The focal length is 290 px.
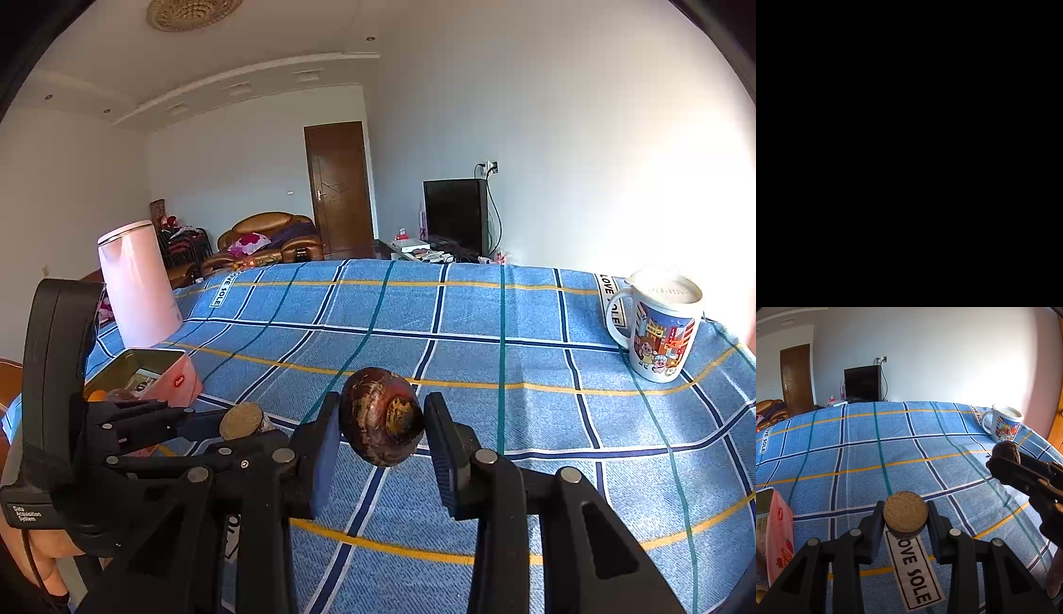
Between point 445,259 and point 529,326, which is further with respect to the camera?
point 445,259

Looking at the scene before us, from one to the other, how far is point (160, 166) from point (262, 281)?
4.66 metres

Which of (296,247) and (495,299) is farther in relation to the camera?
(296,247)

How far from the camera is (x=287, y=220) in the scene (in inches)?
140.64

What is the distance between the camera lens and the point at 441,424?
94 mm

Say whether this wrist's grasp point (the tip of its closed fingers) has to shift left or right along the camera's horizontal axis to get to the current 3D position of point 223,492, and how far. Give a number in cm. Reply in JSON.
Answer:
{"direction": "left", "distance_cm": 4.6}

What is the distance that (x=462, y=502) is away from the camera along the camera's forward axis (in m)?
0.06

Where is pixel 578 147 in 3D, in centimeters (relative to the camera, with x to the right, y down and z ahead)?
(79.4, -71.9, 80.1)

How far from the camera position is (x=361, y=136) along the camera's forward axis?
3.76 m

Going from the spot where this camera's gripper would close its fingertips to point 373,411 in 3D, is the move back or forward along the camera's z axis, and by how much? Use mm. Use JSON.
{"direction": "back", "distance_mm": 26}

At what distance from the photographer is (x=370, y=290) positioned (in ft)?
1.27

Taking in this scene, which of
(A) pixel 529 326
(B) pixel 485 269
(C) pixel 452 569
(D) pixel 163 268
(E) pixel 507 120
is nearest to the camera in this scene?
(C) pixel 452 569

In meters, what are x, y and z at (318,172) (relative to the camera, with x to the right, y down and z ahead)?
(-0.931, -2.282, 3.846)

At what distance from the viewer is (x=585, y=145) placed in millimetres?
761

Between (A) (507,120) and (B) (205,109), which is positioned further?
(B) (205,109)

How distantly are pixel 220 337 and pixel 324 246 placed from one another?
13.690 ft

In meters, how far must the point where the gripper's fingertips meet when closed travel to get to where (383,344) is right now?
0.20

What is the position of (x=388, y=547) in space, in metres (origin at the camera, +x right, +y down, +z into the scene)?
(0.003, 0.123, 0.126)

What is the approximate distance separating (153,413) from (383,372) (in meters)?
0.14

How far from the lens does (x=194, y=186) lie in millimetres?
3295

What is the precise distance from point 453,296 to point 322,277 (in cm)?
19.8

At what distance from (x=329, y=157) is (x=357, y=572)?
4.59 m

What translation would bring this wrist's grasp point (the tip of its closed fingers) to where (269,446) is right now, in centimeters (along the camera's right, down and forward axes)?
(-6.3, 3.0, 1.3)

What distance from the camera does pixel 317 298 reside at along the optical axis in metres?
0.41

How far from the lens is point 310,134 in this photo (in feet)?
11.64

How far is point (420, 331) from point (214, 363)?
258mm

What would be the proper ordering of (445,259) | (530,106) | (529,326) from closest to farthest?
1. (529,326)
2. (530,106)
3. (445,259)
